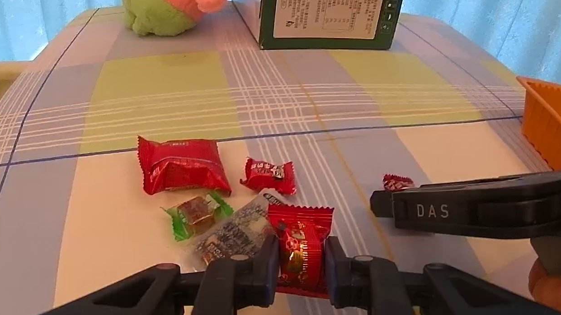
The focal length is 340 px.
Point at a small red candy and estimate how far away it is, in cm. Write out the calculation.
Position in the image: (268, 175)
Endpoints: (244, 174), (294, 179)
Size in the image = √((294 − 244)² + (179 − 174)²) = 50 px
True size ≈ 3.7 cm
Distance = focal length × true size / size in the image = 340 × 3.7 / 50 = 25.2 cm
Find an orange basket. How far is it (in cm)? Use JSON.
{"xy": [557, 127], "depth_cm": 29.9}
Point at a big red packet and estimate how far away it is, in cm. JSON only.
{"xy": [181, 167], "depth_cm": 22.0}
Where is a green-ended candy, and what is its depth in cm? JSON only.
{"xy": [195, 215], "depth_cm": 20.5}
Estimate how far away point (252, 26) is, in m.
0.444
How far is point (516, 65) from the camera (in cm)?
85.5
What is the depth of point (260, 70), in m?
0.380
